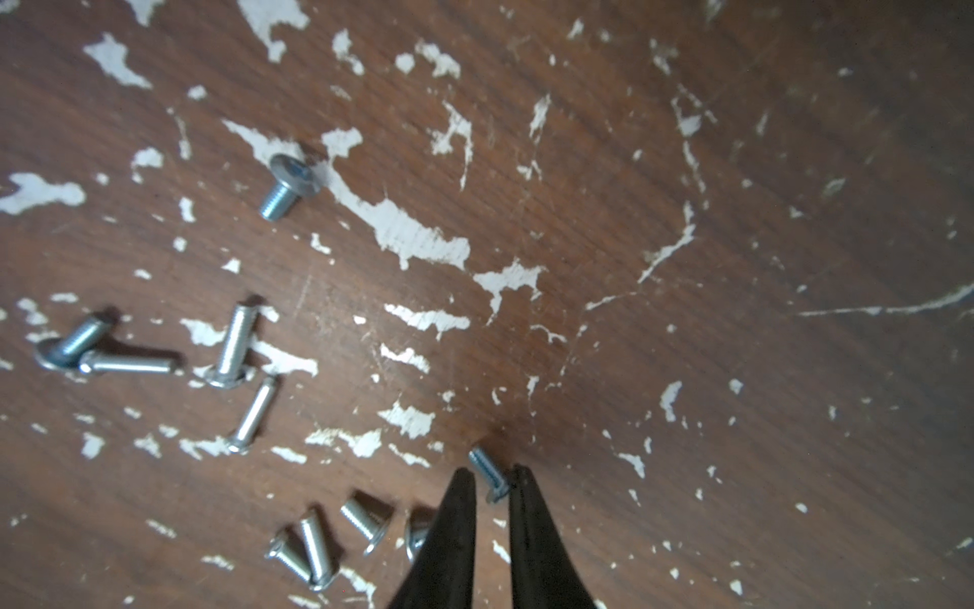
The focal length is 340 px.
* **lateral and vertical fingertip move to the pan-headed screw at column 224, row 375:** left by 3 in / up by 1 in
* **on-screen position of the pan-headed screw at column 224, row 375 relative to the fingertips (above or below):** above
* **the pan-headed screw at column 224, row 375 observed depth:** 4 in
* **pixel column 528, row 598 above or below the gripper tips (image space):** below
